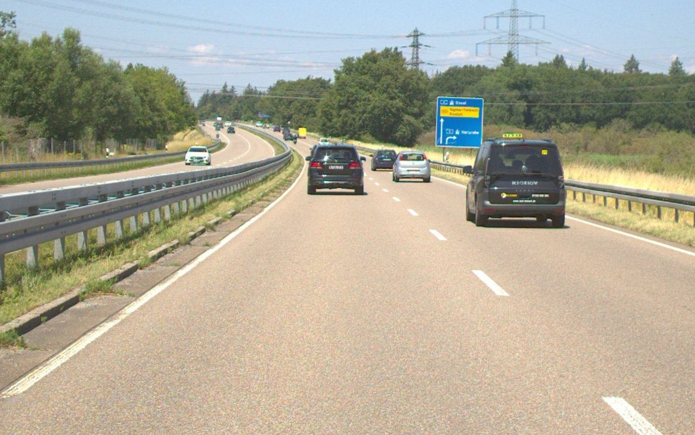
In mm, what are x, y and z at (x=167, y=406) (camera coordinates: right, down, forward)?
(-1056, 1100, 10746)

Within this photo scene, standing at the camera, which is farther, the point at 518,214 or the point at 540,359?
the point at 518,214

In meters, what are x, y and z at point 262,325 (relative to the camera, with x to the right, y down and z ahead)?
(-0.72, 0.91, 15.48)

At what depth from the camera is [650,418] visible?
10445 mm

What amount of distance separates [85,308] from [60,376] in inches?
197

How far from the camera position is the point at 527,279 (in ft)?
71.2

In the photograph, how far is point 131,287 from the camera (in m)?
18.8

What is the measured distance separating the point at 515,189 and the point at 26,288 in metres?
19.0

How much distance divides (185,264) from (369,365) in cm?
1109

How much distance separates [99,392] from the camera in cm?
1127

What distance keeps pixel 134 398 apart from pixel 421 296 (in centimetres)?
821

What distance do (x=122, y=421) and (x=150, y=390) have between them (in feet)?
4.07

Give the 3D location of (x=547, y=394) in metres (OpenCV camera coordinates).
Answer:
(1.26, 1.11, 11.46)

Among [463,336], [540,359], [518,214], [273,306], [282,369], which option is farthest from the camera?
[518,214]

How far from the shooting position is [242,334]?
584 inches

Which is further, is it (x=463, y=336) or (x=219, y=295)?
(x=219, y=295)

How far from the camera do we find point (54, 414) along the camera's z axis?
409 inches

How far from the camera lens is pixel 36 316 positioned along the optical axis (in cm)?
1532

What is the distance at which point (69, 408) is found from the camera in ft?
34.8

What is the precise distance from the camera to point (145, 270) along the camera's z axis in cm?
2193

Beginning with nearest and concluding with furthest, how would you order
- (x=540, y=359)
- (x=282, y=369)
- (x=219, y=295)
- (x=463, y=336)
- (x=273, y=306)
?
(x=282, y=369), (x=540, y=359), (x=463, y=336), (x=273, y=306), (x=219, y=295)

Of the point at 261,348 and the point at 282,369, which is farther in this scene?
the point at 261,348

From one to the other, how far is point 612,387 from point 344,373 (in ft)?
5.98
